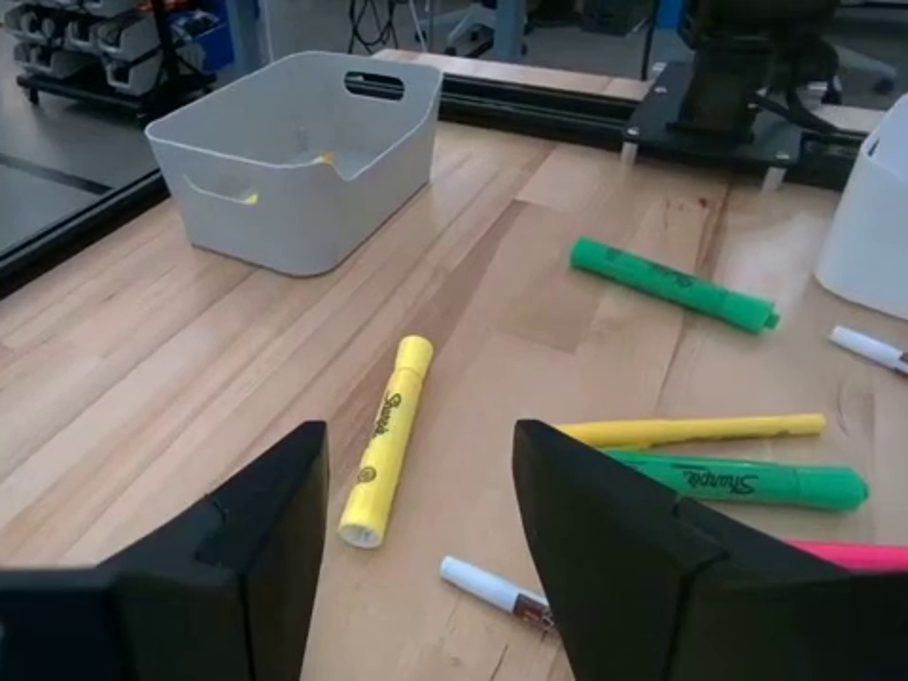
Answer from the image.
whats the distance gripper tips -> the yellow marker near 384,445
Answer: 165 mm
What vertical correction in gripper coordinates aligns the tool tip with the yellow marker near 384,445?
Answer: down 79 mm
